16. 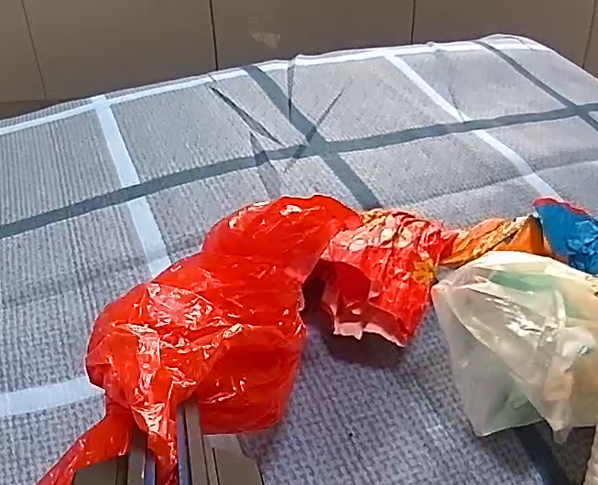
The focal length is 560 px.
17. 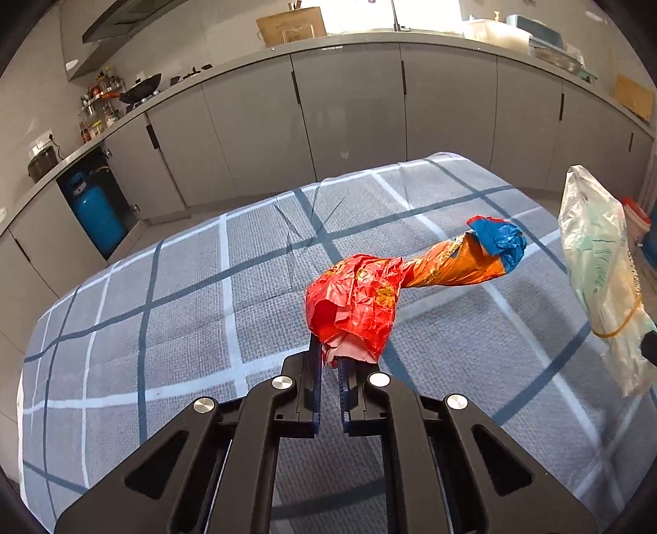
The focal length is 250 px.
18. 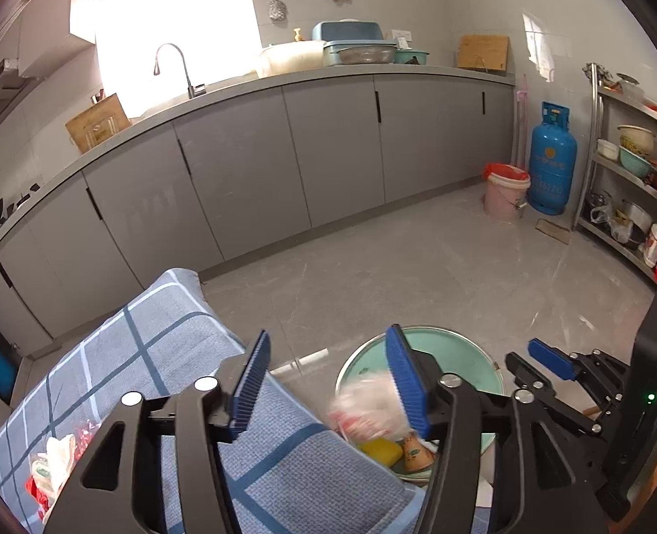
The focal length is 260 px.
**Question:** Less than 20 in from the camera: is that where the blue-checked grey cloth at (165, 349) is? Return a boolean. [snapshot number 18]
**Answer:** true

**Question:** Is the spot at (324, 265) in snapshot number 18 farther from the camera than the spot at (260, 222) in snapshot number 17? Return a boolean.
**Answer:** true

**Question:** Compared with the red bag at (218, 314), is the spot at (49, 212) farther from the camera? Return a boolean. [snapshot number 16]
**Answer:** true

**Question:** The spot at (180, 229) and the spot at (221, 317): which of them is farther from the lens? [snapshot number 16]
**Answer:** the spot at (180, 229)

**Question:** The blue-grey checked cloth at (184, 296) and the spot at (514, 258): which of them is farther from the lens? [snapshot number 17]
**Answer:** the blue-grey checked cloth at (184, 296)

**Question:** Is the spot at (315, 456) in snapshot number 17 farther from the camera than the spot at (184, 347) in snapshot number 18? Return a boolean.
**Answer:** false

